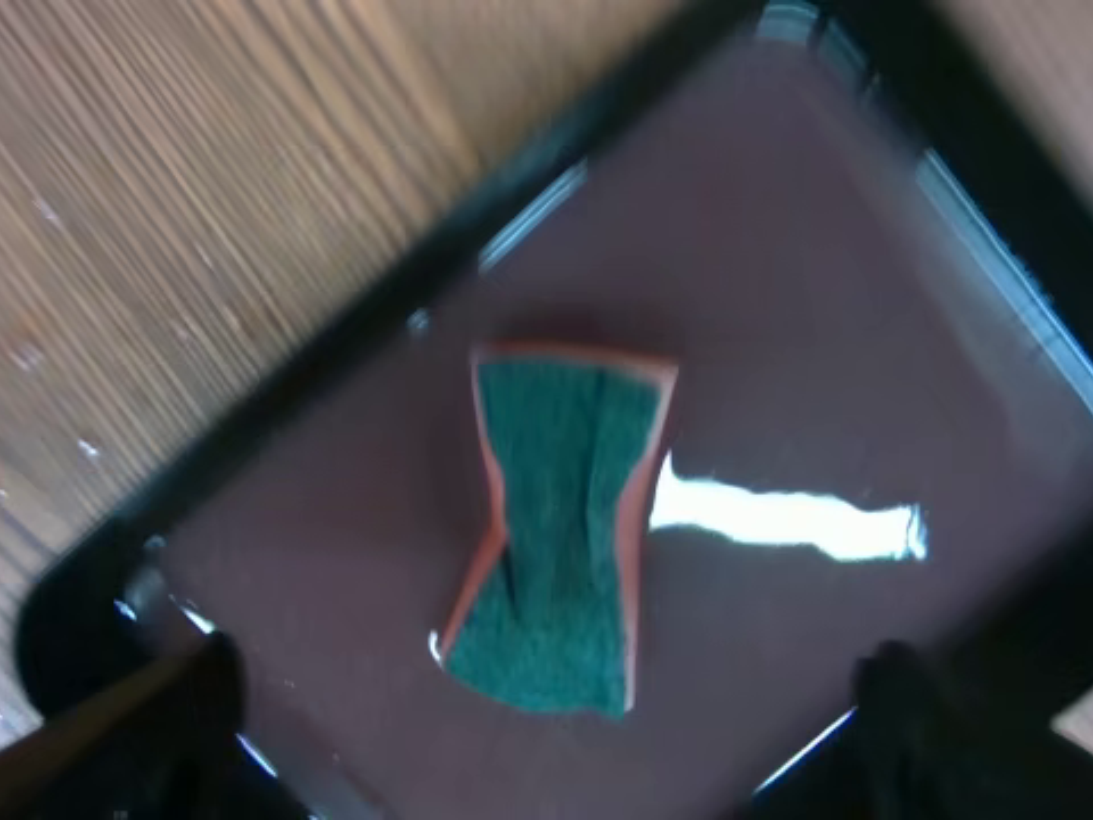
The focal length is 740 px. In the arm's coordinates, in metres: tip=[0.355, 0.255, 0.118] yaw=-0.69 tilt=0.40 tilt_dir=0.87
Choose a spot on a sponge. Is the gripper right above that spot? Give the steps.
Sponge: at (538, 645)
Going straight down, the gripper lands at: (547, 527)
Error right in the image ≈ -0.002 m
Error up in the image ≈ -0.030 m
Image right, in the arm's axes = (cos(yaw), sin(yaw)) = (cos(-0.69), sin(-0.69)) = (0.771, -0.637)
Image up, in the arm's axes = (-sin(yaw), cos(yaw)) = (0.637, 0.771)
Move = error right × image right + error up × image up = -0.002 × (0.771, -0.637) + (-0.030) × (0.637, 0.771) = (-0.021, -0.022) m
Goal = tip + move = (0.355, 0.255) + (-0.021, -0.022) = (0.334, 0.233) m
Distance to move = √((-0.021)² + (-0.022)²) = 0.030 m
Lined up (within 0.02 m)? 0.030 ≥ 0.02, so no
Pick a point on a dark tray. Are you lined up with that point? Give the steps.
Dark tray: at (1048, 641)
Going straight down, the gripper lands at: (547, 527)
Error right in the image ≈ 0.134 m
Error up in the image ≈ -0.032 m
Image right, in the arm's axes = (cos(yaw), sin(yaw)) = (cos(-0.69), sin(-0.69)) = (0.771, -0.637)
Image up, in the arm's axes = (-sin(yaw), cos(yaw)) = (0.637, 0.771)
Move = error right × image right + error up × image up = 0.134 × (0.771, -0.637) + (-0.032) × (0.637, 0.771) = (0.083, -0.110) m
Goal = tip + move = (0.355, 0.255) + (0.083, -0.110) = (0.438, 0.145) m
Distance to move = √(0.083² + (-0.110)²) = 0.138 m
Lined up (within 0.02 m)? 0.138 ≥ 0.02, so no
